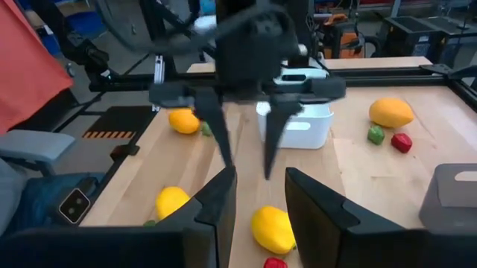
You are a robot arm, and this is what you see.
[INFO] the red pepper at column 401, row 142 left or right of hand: Right
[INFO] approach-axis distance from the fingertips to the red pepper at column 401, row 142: 0.307 meters
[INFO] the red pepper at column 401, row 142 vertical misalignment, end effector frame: 0.108 meters down
